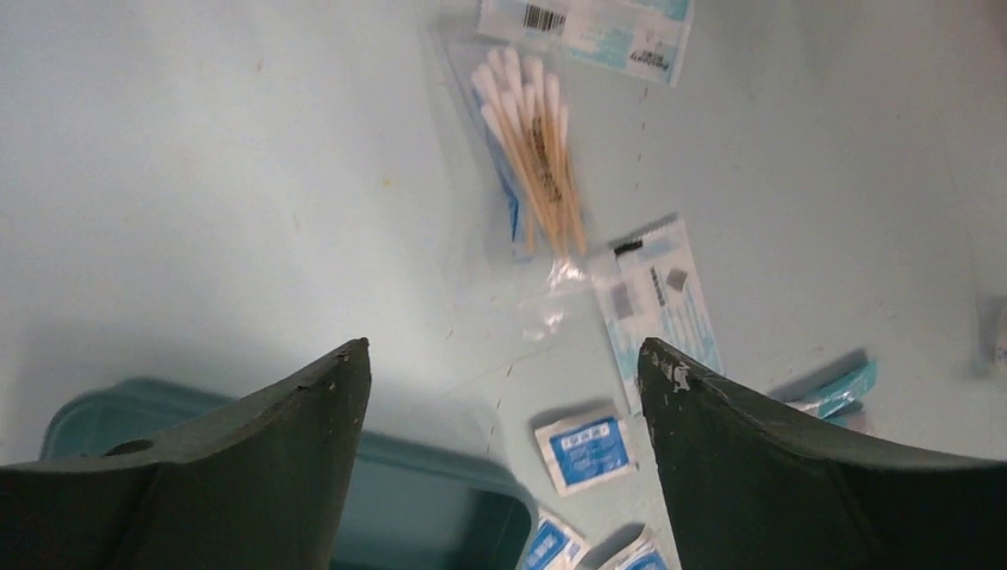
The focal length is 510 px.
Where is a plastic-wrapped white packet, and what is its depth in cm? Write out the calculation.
Position in the image: (586, 448)
Edge pixels: (546, 464), (625, 435)
Size in the image = √((625 - 546)² + (464 - 435)²) = 84 px
Actual size ≈ 4.7 cm
Depth = focal length · actual size / size in the image = 510 · 4.7 / 84 = 28.5 cm
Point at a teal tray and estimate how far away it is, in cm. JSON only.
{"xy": [438, 511], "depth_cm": 27.2}
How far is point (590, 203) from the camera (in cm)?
26.0
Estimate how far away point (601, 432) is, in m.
0.281
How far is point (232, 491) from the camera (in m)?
0.075
